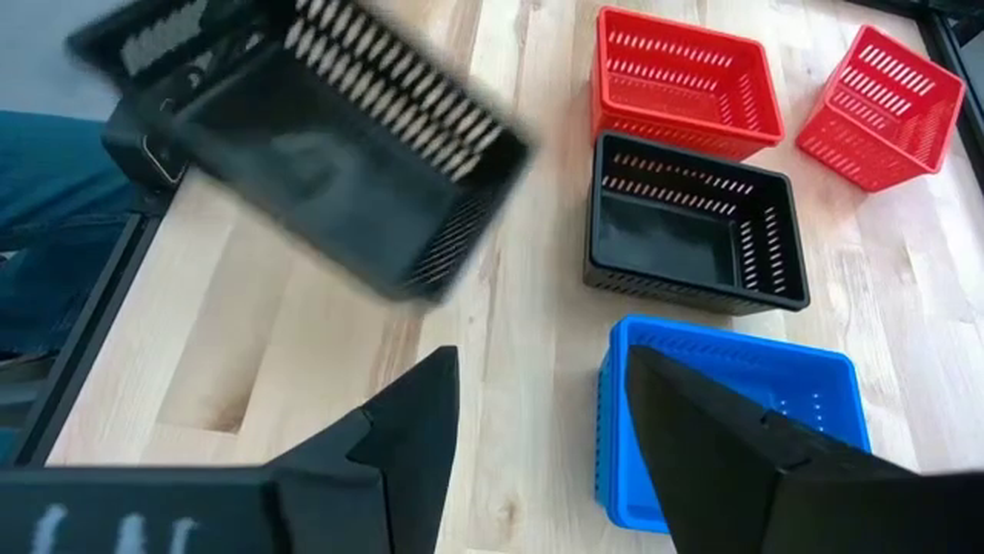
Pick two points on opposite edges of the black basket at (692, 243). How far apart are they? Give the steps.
True size ≈ 11.3 cm
Opposite edges: (686, 304), (715, 159)
Size in pixels = √((715 − 686)² + (304 − 159)²) = 148 px
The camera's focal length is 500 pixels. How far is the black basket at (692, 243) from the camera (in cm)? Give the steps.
Depth = focal length × true size / size in pixels = 500 × 11.3 / 148 = 38.2 cm
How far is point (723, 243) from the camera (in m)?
0.411
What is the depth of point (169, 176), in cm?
32.9
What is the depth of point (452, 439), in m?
0.096
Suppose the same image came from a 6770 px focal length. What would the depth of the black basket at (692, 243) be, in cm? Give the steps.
Depth = focal length × true size / size in pixels = 6770 × 11.3 / 148 = 516.9 cm
